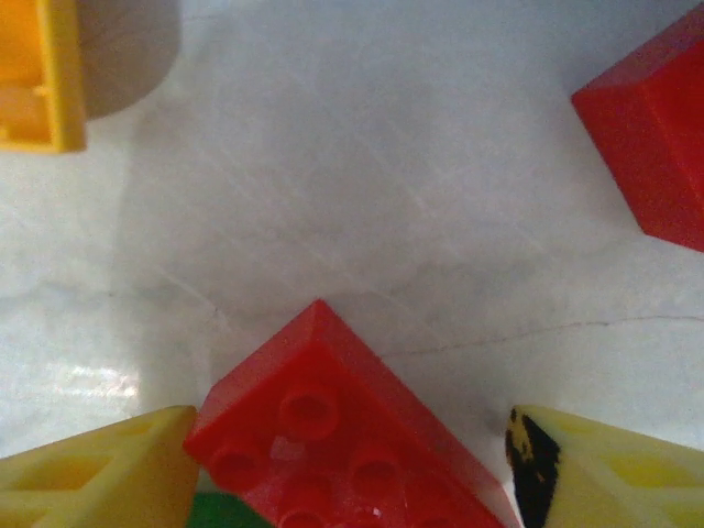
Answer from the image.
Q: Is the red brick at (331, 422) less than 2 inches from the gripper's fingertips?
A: Yep.
